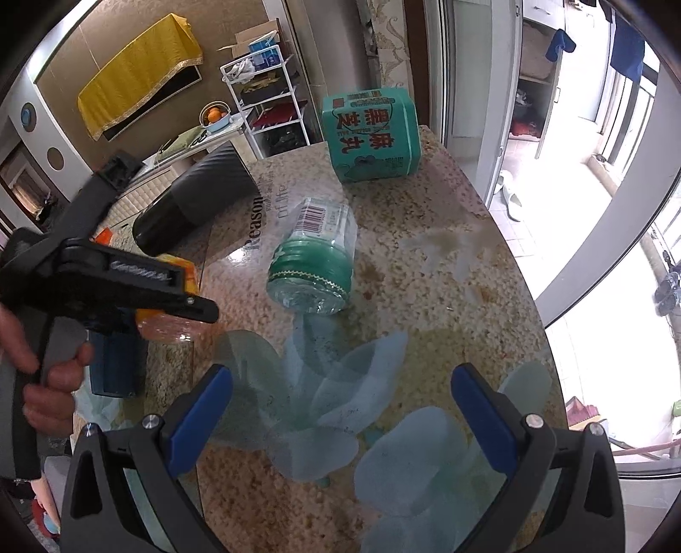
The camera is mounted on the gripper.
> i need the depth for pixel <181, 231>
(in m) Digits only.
0.279
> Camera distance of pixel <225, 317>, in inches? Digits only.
9.3
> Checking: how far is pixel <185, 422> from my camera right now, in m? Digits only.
0.068
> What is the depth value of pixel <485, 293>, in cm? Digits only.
20.1
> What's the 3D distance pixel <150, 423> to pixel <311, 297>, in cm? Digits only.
13.9
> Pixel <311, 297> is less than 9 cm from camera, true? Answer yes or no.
no
